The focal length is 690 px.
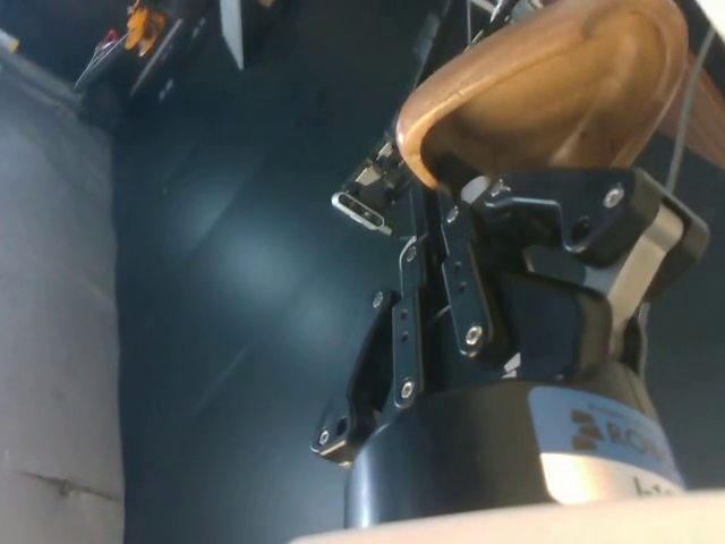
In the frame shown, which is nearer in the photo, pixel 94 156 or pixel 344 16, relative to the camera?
pixel 344 16

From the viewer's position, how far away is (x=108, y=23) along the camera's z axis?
348.7 centimetres

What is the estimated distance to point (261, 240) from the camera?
2.384 meters

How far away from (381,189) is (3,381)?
1.707 m

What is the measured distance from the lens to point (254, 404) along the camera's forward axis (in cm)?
203.2

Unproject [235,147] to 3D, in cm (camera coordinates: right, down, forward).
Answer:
(-53.0, -55.8, 282.7)

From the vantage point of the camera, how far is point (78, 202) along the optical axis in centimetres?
326.8

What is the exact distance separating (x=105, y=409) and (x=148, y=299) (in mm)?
485

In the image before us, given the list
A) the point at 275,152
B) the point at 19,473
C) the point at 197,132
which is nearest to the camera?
the point at 19,473

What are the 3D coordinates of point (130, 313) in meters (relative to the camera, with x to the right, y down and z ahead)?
(-0.952, 0.120, 2.819)

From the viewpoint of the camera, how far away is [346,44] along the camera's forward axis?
2567 millimetres

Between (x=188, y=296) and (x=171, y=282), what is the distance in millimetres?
173

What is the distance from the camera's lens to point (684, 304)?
49.34 inches

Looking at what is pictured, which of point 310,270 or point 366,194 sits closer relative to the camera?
point 366,194

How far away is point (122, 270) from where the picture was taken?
304.7cm

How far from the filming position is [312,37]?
277.8cm

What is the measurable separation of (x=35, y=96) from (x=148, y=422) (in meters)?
2.155

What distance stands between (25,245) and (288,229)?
1.188 metres

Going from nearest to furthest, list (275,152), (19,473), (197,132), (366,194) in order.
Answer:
(366,194) → (19,473) → (275,152) → (197,132)

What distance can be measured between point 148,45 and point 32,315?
1348 millimetres

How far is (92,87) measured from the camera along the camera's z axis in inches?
148.34

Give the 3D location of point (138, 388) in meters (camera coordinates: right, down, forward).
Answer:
(-0.821, 0.379, 2.519)

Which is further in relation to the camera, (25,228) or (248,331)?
(25,228)
